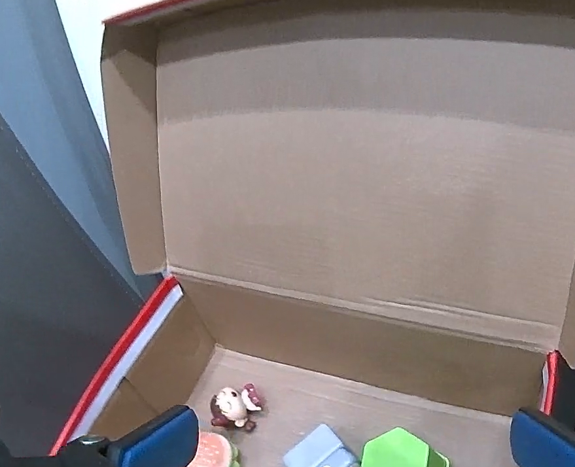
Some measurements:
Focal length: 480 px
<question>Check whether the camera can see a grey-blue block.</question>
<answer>Yes.</answer>
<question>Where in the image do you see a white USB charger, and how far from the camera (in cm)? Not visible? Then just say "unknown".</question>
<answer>unknown</answer>
